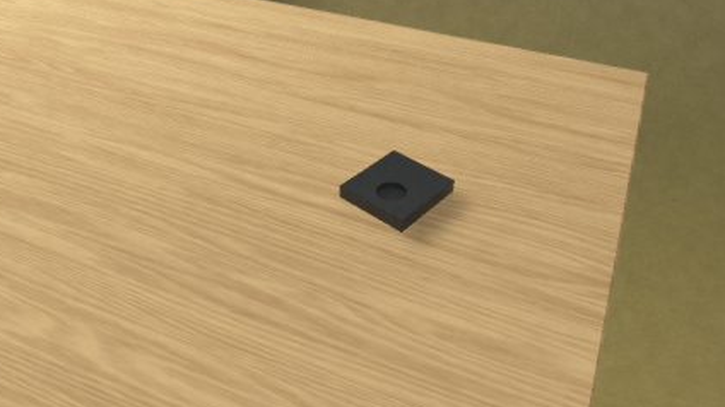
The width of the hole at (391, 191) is 0.8 in.
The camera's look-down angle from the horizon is 39 deg.
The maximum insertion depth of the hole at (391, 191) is 0.2 in.
